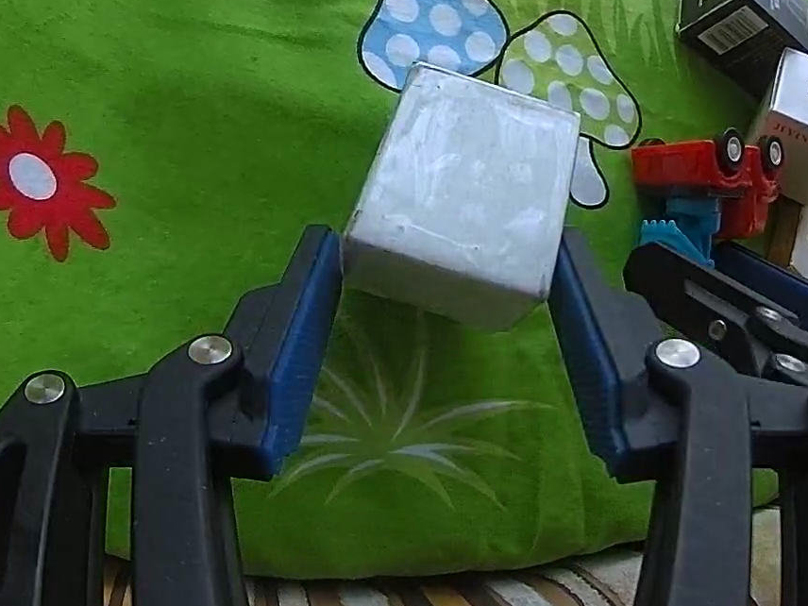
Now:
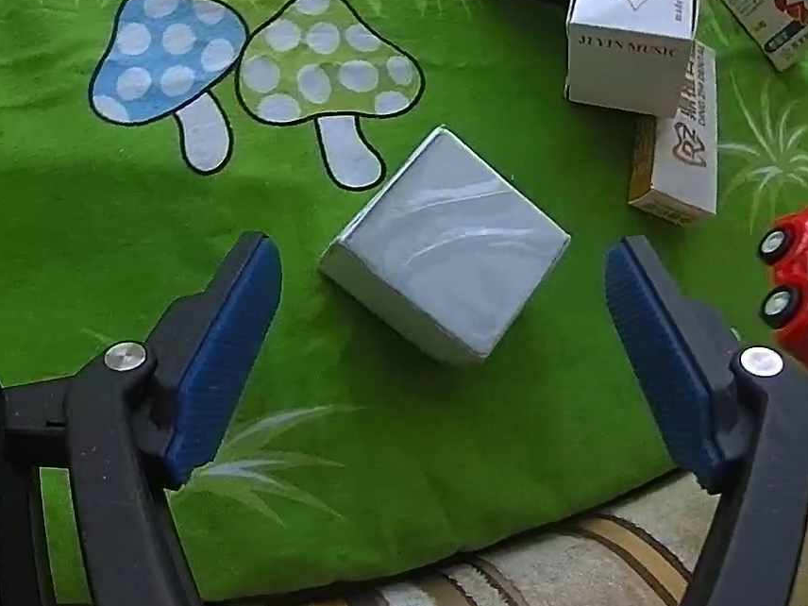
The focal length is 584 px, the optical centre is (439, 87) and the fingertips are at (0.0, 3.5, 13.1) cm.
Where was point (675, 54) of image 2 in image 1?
out of view
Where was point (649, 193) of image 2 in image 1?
[788, 268]
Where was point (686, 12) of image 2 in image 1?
out of view
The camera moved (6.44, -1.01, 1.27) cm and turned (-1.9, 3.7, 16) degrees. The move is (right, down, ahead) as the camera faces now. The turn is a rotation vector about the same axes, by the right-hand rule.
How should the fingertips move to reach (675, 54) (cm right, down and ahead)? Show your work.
Same point in image 1: out of view, so can't triangulate
Depth by eye ≈ 17.3 cm
Right of the camera ≈ 7.4 cm
Down from the camera ≈ -1.0 cm
Offset = (right, down, depth) - fingertips = (7.4, -1.0, 17.3) - (0.0, 3.5, 13.1) = (7.4, -4.5, 4.2) cm
Between the fingers? no
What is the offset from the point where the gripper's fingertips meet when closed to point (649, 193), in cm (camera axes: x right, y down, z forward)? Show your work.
Same point in image 1: (788, 268)
Lens distortion: too large to triangulate
Depth by eye ≈ 18.7 cm
Right of the camera ≈ 7.1 cm
Down from the camera ≈ 3.6 cm
Offset = (right, down, depth) - fingertips = (7.1, 3.6, 18.7) - (0.0, 3.5, 13.1) = (7.1, 0.1, 5.6) cm
Between the fingers? no
